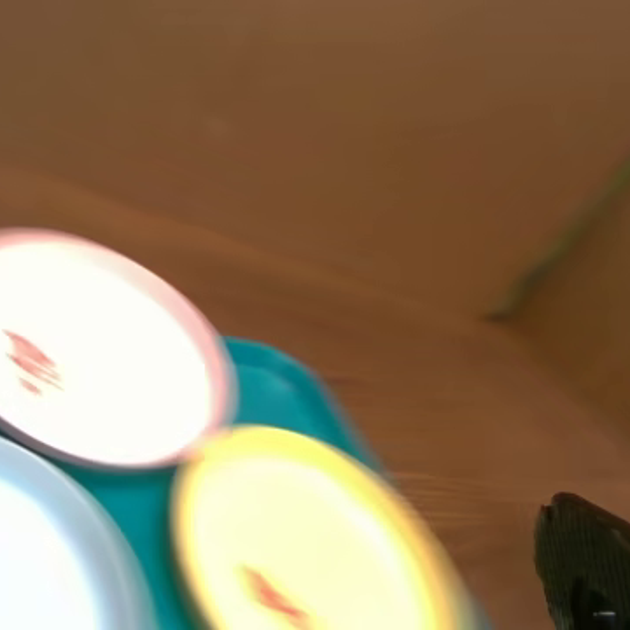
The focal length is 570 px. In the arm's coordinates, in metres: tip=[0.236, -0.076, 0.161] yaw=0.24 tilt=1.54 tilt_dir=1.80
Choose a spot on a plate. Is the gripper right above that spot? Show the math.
Plate: at (308, 552)
Where the gripper would land: below the picture
Gap right in the picture: about 0.131 m
Gap up in the picture: about 0.166 m
Picture right, in the arm's axes = (cos(yaw), sin(yaw)) = (cos(0.24), sin(0.24)) = (0.971, 0.238)
Picture up, in the arm's axes = (-sin(yaw), cos(yaw)) = (-0.238, 0.971)
Move = gap right * picture right + gap up * picture up = 0.131 * (0.971, 0.238) + 0.166 * (-0.238, 0.971) = (0.088, 0.192) m
Target = tip + move = (0.236, -0.076) + (0.088, 0.192) = (0.324, 0.116) m
Distance to move = sqrt(0.088^2 + 0.192^2) = 0.211 m
Lined up (within 0.02 m)? 0.211 >= 0.02, so no
